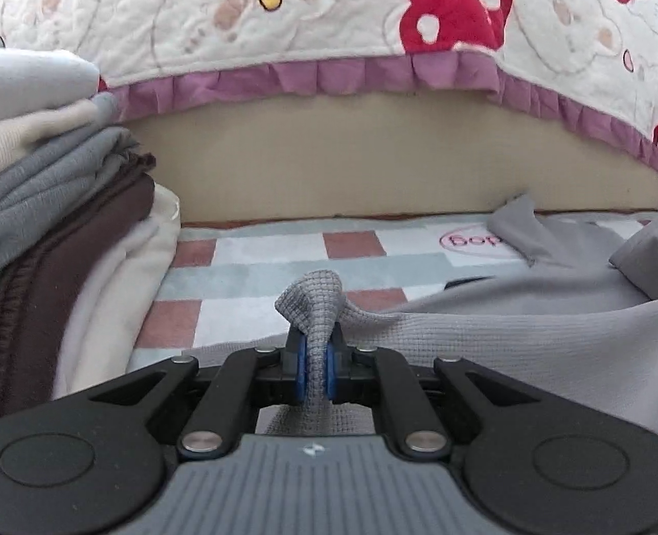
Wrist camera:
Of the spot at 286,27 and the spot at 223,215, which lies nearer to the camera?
the spot at 286,27

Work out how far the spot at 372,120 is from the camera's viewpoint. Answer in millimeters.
474mm

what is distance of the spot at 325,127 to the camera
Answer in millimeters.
471mm

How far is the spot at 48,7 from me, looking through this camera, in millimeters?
319mm

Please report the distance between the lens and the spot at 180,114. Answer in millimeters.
431mm

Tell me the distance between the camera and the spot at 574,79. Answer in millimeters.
456mm

